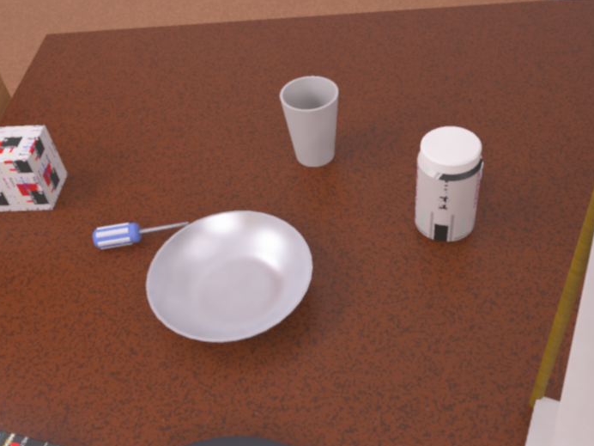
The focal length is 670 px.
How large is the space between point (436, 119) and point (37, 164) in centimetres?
49.1

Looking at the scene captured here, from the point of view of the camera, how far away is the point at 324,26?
3.419 feet

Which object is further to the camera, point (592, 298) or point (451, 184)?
point (451, 184)

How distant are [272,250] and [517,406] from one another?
287 mm

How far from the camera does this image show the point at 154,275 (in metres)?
0.682

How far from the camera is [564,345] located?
0.616 m

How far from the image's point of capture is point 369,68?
0.952m

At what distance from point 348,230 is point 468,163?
16.3cm

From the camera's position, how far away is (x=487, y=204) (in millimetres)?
748

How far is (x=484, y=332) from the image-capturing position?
0.634m

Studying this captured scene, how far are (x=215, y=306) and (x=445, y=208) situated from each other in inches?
9.93

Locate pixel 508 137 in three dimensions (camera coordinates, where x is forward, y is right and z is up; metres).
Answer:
(0.821, 0.261, 0.105)

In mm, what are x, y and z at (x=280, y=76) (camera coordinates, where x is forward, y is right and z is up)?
(960, -24, 211)

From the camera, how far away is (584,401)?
0.286 m

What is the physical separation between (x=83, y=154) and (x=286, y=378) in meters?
0.440

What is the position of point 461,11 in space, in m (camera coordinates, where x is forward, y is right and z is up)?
(1.033, 0.256, 0.328)

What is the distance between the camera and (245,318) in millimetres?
668

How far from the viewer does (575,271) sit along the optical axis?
0.444 metres

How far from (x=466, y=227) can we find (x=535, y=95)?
10.93 inches
